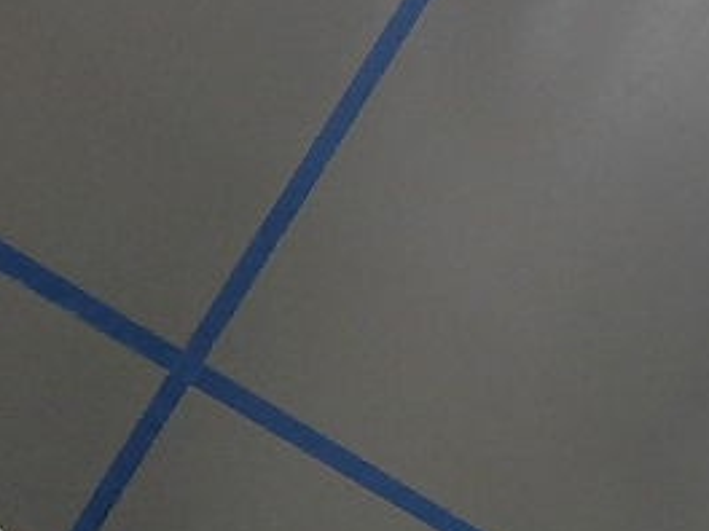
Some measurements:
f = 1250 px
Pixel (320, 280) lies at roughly 21 inches from the camera.
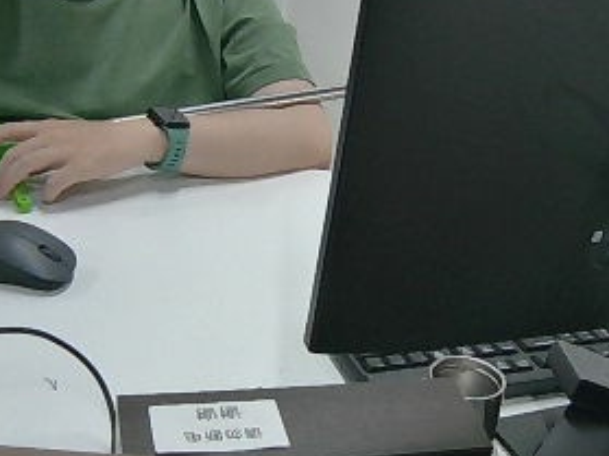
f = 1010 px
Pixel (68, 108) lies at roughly 50 inches from the camera.
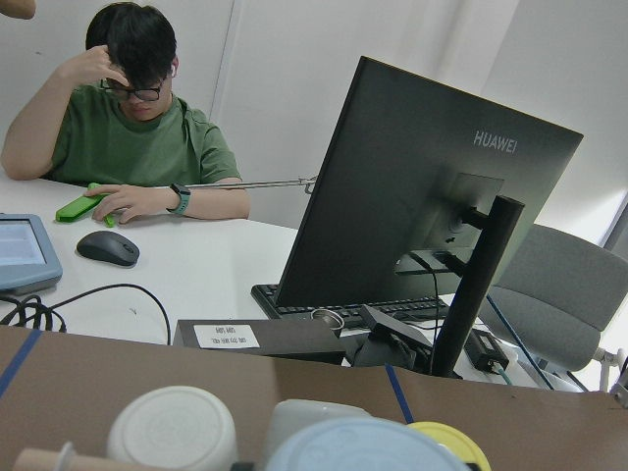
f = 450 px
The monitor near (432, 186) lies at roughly 24 inches from the camera.
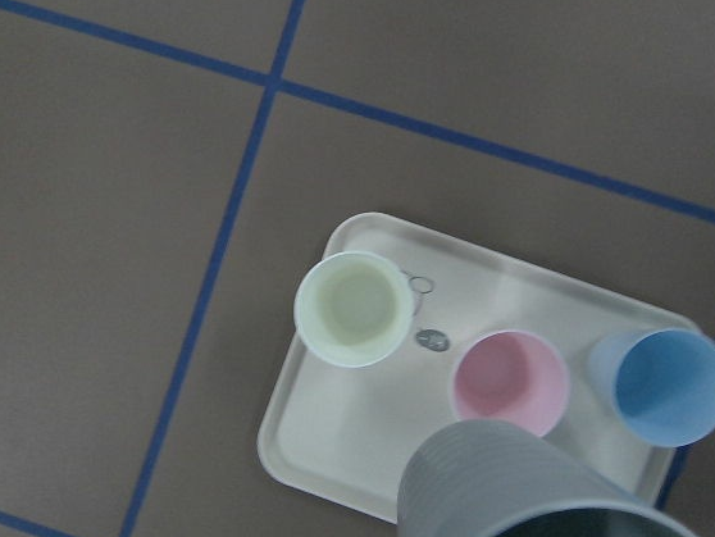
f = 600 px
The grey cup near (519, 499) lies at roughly 5 inches from the camera.
